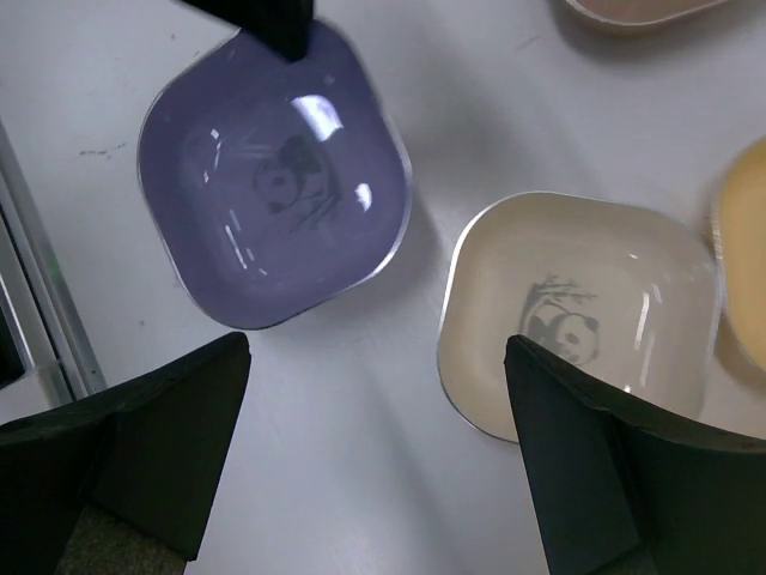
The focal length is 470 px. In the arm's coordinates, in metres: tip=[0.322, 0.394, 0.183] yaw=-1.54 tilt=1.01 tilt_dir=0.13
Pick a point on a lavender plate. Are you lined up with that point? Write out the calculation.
Lavender plate: at (275, 167)
Where the gripper would land if it went straight down: (425, 346)
Offset right in the image: about -0.083 m
Offset up in the image: about 0.105 m
Image right, in the arm's axes = (cos(yaw), sin(yaw)) = (cos(-1.54), sin(-1.54)) = (0.031, -1.000)
Image up, in the arm's axes = (-sin(yaw), cos(yaw)) = (1.000, 0.031)
Move = offset right * image right + offset up * image up = -0.083 * (0.031, -1.000) + 0.105 * (1.000, 0.031) = (0.102, 0.086) m
Target = tip + move = (0.322, 0.394) + (0.102, 0.086) = (0.424, 0.480) m
Distance to move = sqrt(0.102^2 + 0.086^2) = 0.133 m
Lined up (within 0.02 m)? 0.133 >= 0.02, so no
